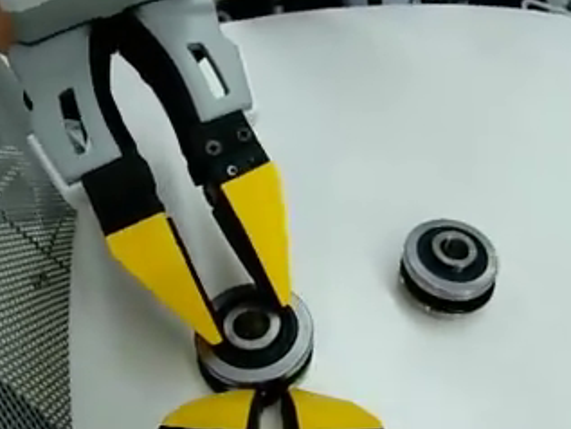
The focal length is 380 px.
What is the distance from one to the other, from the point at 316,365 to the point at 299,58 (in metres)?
0.326

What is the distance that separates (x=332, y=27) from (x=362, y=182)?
1.167 ft

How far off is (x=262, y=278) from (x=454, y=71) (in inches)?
12.86

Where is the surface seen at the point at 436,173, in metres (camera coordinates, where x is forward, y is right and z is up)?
(0.216, 0.091, 0.024)

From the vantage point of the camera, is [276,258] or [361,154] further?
[361,154]

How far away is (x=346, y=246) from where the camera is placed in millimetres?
177

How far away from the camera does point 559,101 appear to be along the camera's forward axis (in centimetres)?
29.8

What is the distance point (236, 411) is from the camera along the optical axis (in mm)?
89

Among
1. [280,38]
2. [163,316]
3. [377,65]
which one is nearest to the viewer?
[163,316]

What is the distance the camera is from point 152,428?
0.378 feet

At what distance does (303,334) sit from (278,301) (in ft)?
0.047

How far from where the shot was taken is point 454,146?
9.36 inches

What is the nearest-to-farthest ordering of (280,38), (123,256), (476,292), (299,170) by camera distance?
(123,256) → (476,292) → (299,170) → (280,38)

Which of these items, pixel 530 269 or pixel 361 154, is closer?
pixel 530 269

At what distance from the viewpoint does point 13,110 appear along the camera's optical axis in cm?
21.6

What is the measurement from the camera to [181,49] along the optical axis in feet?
0.393

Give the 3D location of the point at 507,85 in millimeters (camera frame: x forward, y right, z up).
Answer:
(321, 224, 126)

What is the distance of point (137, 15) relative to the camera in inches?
4.42

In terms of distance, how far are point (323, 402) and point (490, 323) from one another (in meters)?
0.086

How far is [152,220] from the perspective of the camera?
112 millimetres

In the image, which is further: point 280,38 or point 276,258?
point 280,38

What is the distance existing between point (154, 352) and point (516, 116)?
12.18 inches

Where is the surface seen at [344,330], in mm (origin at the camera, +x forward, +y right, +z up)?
(144, 23, -46)
